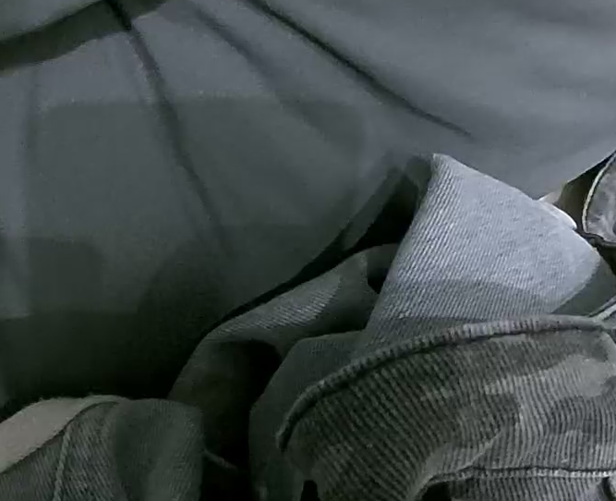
Find the depth of point (543, 152). I need it in cm.
23.1 centimeters.
Compare the depth of point (60, 260) and point (443, 39). Which is farther?
Point (443, 39).
Checking: how far is point (392, 42) from my camera right now? I need it in cm.
17.2 centimeters.
what depth is point (261, 427) at
I need it in cm.
13.3 centimeters.
please estimate depth for point (111, 116)
I need it in cm.
14.6 centimeters.
From where this photo was taken, how far away is point (480, 132)? I need it in cm.
20.3 centimeters.
